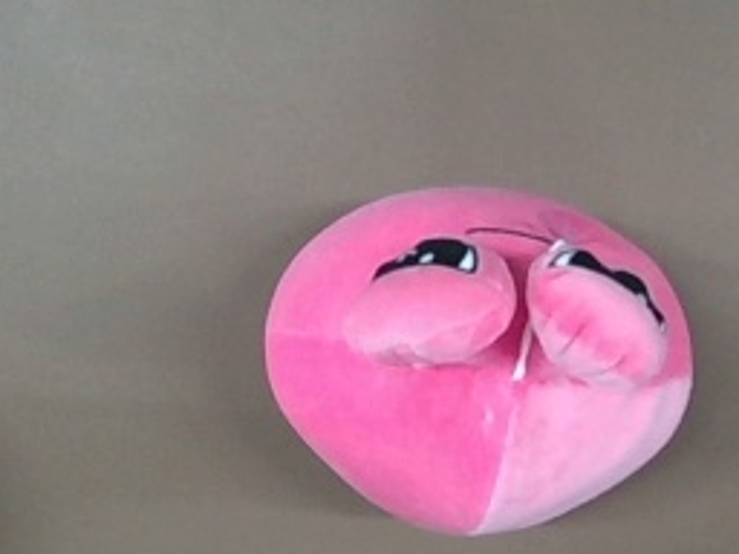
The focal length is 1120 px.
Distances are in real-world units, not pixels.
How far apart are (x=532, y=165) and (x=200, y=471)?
0.23 metres

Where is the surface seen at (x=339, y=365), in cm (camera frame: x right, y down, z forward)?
(-1.1, 3.5, 44.2)

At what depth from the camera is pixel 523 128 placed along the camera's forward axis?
544 millimetres

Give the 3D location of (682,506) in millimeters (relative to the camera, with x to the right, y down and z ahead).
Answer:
(159, 116, 553)

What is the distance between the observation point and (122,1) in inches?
21.87

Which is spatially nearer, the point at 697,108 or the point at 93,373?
the point at 697,108

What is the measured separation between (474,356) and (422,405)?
0.098ft

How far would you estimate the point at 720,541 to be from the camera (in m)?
0.55

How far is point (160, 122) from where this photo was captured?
559 millimetres

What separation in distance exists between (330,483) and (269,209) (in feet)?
0.47

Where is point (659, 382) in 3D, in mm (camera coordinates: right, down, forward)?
(116, 42, 440)

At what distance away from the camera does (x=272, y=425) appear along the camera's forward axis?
56.9 cm

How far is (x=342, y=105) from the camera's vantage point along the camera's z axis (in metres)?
0.55

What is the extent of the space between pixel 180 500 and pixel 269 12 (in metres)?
0.25

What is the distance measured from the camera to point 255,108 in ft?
1.82

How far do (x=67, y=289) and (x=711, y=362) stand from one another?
0.32 meters

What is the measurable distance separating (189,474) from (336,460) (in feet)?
0.43

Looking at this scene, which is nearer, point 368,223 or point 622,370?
point 622,370

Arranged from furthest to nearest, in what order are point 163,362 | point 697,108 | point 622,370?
point 163,362
point 697,108
point 622,370

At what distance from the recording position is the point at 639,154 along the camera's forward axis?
1.771 feet

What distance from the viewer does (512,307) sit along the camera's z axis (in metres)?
0.37

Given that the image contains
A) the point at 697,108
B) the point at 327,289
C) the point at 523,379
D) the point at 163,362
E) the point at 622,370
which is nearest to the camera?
the point at 622,370

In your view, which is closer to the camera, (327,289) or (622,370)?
(622,370)
